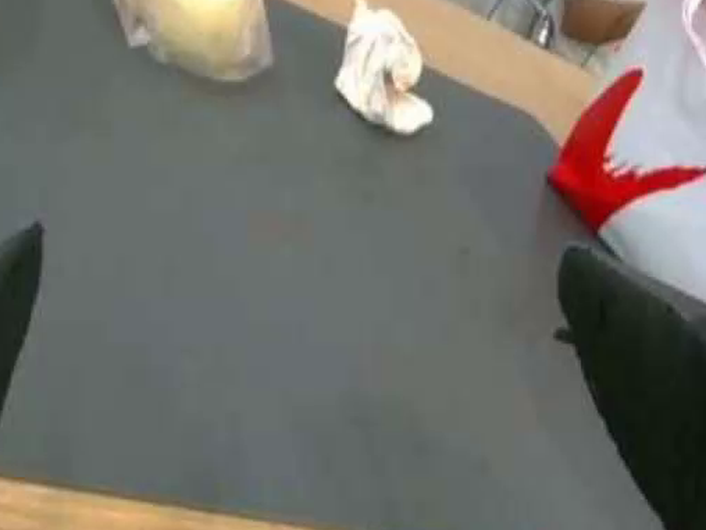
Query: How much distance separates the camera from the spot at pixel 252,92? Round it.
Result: 38 centimetres.
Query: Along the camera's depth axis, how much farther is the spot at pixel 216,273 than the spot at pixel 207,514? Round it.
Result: 7 centimetres.
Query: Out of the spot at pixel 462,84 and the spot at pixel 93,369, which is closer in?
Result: The spot at pixel 93,369.
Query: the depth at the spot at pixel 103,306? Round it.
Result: 21 centimetres.
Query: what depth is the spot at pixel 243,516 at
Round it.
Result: 19 centimetres.
